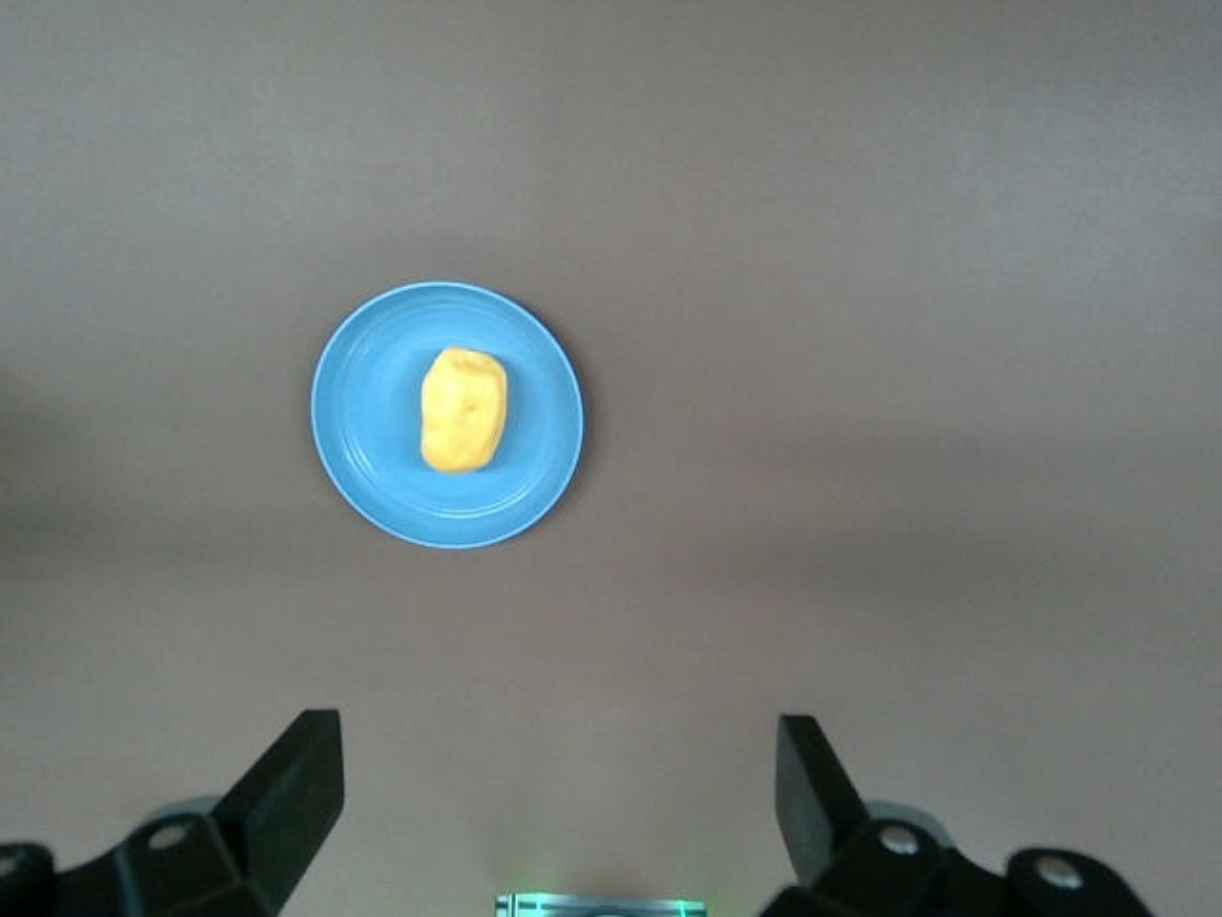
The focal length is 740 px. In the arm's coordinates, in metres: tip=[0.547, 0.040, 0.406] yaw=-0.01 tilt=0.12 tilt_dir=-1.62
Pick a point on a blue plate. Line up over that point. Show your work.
Blue plate: at (379, 354)
Where the gripper would land: (598, 413)
Error right in the image ≈ -0.161 m
Error up in the image ≈ 0.046 m
Image right, in the arm's axes = (cos(yaw), sin(yaw)) = (cos(-0.01), sin(-0.01)) = (1.000, -0.010)
Image up, in the arm's axes = (-sin(yaw), cos(yaw)) = (0.010, 1.000)
Move = error right × image right + error up × image up = -0.161 × (1.000, -0.010) + 0.046 × (0.010, 1.000) = (-0.161, 0.048) m
Target = tip + move = (0.547, 0.040) + (-0.161, 0.048) = (0.386, 0.088) m
Length of the move = √((-0.161)² + 0.048²) = 0.168 m
Already lined up (within 0.02 m)? 0.168 ≥ 0.02, so no
